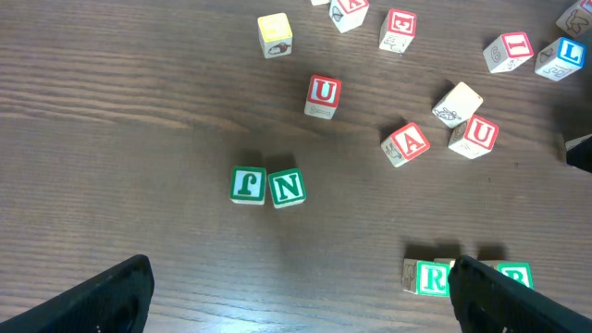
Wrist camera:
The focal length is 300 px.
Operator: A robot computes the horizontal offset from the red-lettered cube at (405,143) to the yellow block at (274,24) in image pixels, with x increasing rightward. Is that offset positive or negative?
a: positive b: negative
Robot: b
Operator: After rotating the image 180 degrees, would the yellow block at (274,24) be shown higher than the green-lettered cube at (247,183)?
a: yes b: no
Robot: b
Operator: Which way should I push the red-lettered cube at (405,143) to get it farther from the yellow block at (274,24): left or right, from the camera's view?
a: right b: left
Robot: a
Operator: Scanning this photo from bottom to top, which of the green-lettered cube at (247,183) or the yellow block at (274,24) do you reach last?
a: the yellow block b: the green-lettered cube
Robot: a
